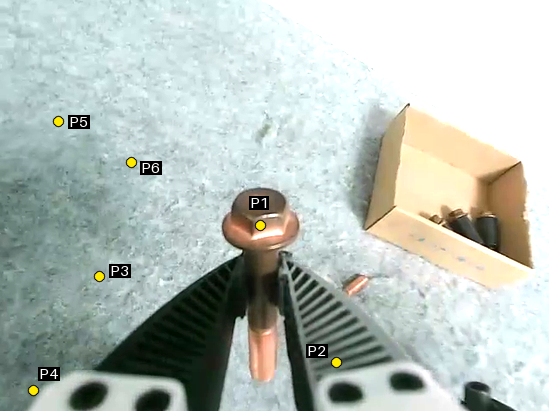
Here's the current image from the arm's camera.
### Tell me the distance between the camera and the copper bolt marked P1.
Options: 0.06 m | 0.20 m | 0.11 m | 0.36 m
0.11 m

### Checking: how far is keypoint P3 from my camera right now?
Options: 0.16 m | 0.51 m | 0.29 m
0.29 m

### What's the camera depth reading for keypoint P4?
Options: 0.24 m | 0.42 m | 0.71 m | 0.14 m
0.24 m

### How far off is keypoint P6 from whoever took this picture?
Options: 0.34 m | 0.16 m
0.34 m

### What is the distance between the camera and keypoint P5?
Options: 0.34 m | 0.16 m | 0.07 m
0.34 m

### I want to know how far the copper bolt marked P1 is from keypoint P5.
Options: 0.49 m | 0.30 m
0.30 m

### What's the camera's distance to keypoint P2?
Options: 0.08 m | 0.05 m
0.08 m

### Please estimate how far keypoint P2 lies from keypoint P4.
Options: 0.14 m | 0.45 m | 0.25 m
0.25 m

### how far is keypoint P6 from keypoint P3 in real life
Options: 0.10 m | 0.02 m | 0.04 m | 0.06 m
0.10 m

